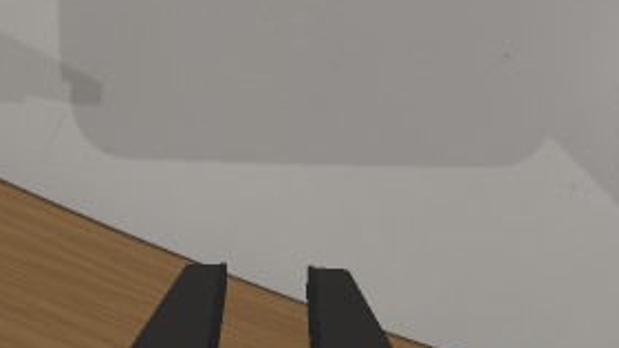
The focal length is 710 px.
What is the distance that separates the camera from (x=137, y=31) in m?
0.153

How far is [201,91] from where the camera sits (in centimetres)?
15.9

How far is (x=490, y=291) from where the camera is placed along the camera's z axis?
184mm

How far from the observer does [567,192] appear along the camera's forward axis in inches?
6.85

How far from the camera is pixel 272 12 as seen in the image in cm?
15.3

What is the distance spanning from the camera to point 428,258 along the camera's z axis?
179mm
